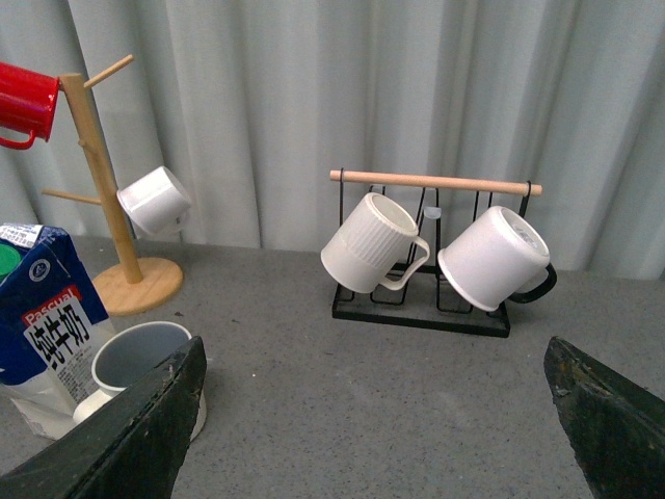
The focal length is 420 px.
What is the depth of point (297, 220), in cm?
67.3
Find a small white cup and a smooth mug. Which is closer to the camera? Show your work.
Small white cup: pixel (156, 202), depth ≈ 52.3 cm
Smooth mug: pixel (500, 254), depth ≈ 43.2 cm
Compare the depths: 43.2 < 52.3
Closer to the camera: smooth mug
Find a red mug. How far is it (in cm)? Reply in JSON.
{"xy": [28, 93], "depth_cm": 41.9}
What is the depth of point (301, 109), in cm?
57.0
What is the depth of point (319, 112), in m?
0.564
